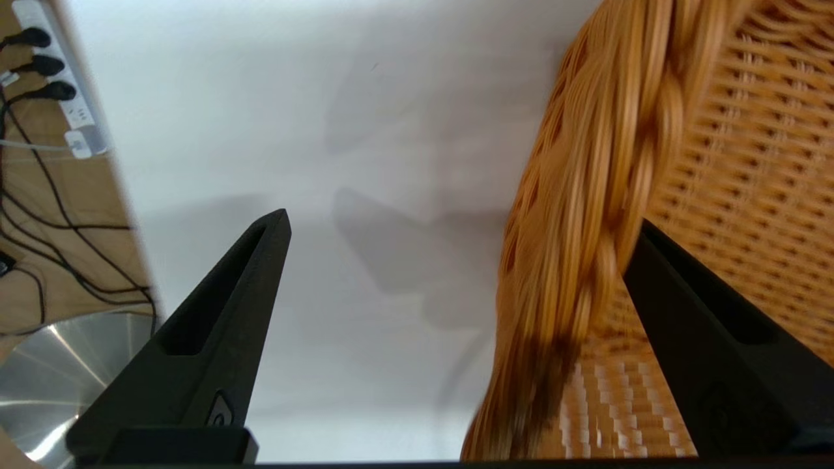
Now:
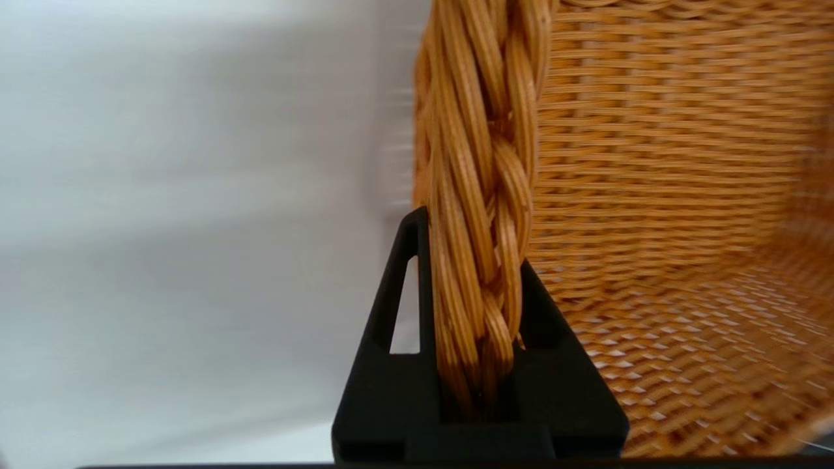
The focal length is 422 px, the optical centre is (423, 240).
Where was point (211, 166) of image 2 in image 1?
[389, 144]
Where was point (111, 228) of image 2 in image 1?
[296, 201]
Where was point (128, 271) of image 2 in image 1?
[305, 243]
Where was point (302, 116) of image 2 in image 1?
[479, 95]
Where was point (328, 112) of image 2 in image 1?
[505, 91]
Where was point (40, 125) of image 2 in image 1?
[252, 103]
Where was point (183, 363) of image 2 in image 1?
[342, 334]
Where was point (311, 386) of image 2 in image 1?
[453, 369]
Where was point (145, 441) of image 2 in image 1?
[302, 402]
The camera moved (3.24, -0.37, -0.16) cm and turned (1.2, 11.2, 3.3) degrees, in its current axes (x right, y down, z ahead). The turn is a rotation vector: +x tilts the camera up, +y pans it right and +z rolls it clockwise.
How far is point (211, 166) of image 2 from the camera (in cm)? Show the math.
Same point in image 1: (389, 144)
Lens distortion: small
Corrected for the turn = (389, 144) rotated by (-1.2, -11.2, -3.3) degrees = (298, 155)
Shift in x = 298 - 211 = 87 px
Pixels from centre = 298 - 423 = -125 px
Depth = (focal length * move right - pixels from centre * move ahead) / shift = (422 * 3.24 - (-125) * (-0.16)) / 87 = (1367.28 - 20) / 87 = 1347.28 / 87 = 15.5 cm
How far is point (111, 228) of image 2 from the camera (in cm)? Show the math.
Same point in image 1: (296, 201)
Lens distortion: small
Corrected for the turn = (296, 201) rotated by (-1.2, -11.2, -3.3) degrees = (197, 218)
Shift in x = 197 - 111 = 86 px
Pixels from centre = 197 - 423 = -226 px
Depth = (focal length * move right - pixels from centre * move ahead) / shift = (422 * 3.24 - (-226) * (-0.16)) / 86 = (1367.28 - 36.16) / 86 = 1331.12 / 86 = 15.5 cm
